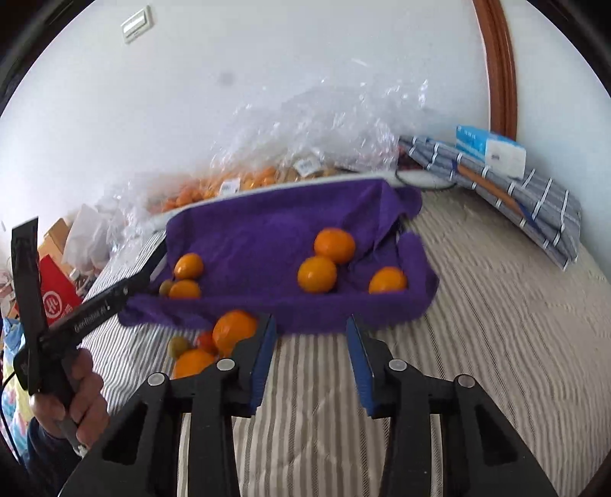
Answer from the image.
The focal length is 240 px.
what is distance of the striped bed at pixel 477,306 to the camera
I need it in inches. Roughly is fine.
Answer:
7
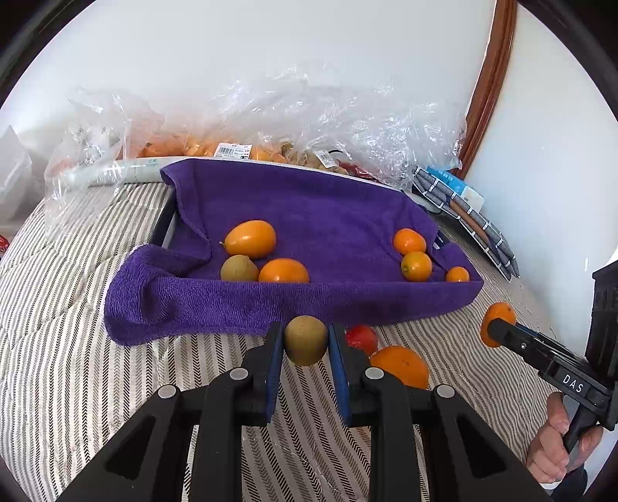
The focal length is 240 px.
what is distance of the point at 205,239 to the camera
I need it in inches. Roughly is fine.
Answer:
7
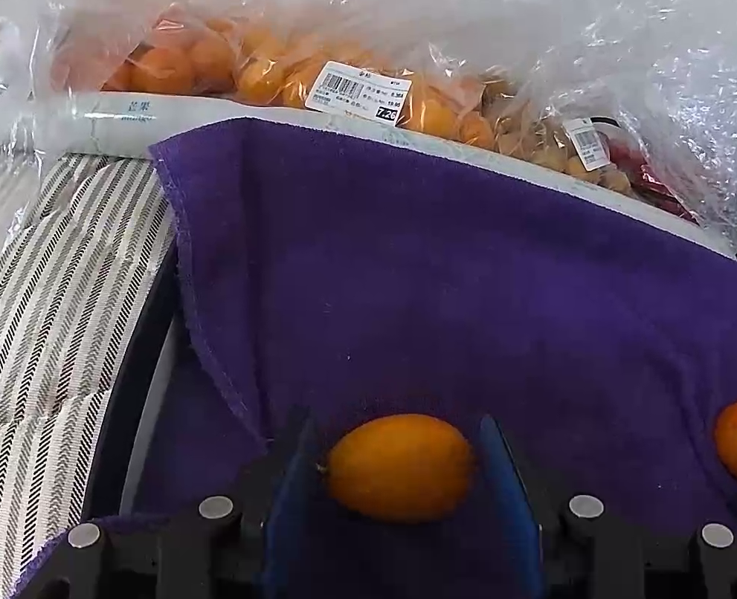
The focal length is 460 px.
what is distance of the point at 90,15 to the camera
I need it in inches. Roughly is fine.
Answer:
7
